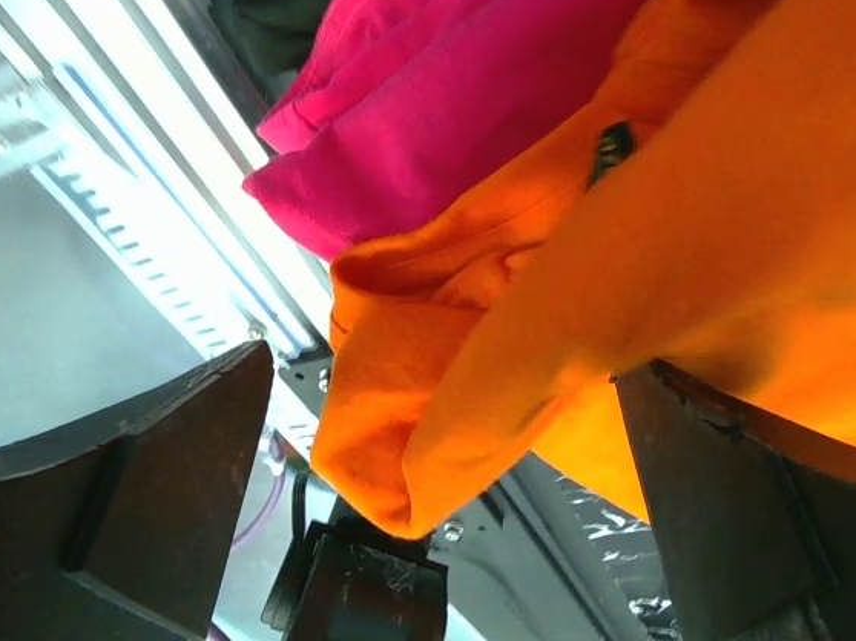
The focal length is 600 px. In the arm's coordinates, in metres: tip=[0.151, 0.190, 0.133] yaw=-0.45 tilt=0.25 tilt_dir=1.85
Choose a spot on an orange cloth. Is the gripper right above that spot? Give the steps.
Orange cloth: pixel (749, 249)
Spot straight below the gripper: (448, 345)
Offset right in the image: about 0.051 m
Offset up in the image: about 0.055 m
Image right, in the arm's axes = (cos(yaw), sin(yaw)) = (cos(-0.45), sin(-0.45)) = (0.900, -0.435)
Image up, in the arm's axes = (-sin(yaw), cos(yaw)) = (0.435, 0.900)
Move = offset right * image right + offset up * image up = 0.051 * (0.900, -0.435) + 0.055 * (0.435, 0.900) = (0.070, 0.027) m
New position = tip + move = (0.151, 0.190) + (0.070, 0.027) = (0.221, 0.217) m
Length of the move = sqrt(0.070^2 + 0.027^2) = 0.075 m
Lined up (within 0.02 m)? 0.075 >= 0.02, so no
